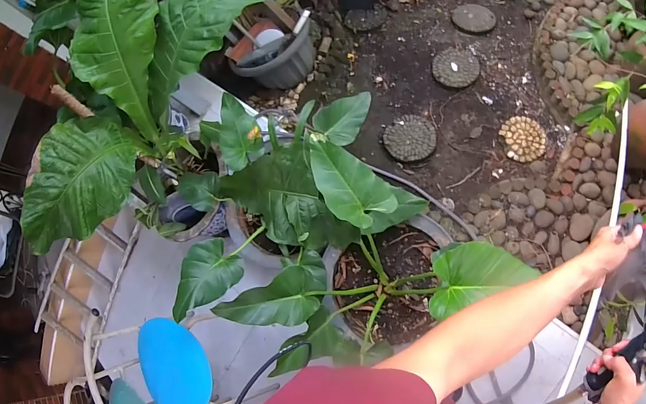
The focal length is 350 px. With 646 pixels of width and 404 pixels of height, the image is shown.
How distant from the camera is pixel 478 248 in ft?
2.014

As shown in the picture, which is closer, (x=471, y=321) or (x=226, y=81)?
(x=471, y=321)

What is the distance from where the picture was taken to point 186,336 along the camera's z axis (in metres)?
0.993

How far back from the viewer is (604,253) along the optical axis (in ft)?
1.107

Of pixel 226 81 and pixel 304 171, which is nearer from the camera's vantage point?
pixel 304 171

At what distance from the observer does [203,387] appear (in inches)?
36.61

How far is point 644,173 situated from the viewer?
1065 millimetres

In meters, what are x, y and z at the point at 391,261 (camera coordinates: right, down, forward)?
(0.203, 0.177, 1.015)

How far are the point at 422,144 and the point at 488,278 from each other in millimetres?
1081

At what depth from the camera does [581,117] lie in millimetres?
957

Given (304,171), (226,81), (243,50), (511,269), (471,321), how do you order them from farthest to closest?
(226,81) > (243,50) > (304,171) > (511,269) > (471,321)

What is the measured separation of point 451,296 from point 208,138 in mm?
965

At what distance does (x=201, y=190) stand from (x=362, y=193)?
0.583 m

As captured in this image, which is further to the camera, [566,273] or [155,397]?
[155,397]

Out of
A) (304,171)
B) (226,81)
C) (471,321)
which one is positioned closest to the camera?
(471,321)

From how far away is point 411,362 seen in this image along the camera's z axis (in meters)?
0.300

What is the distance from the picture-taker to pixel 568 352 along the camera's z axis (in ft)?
3.191

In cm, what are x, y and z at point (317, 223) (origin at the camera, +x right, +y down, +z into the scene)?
(-1.7, 6.2, 103.2)

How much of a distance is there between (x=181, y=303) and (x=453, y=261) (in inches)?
28.84

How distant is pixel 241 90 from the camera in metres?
1.859

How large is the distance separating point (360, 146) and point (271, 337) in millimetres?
1044

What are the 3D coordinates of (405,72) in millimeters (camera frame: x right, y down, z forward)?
(418, -709, 1760)

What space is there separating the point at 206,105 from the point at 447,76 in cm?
125.7
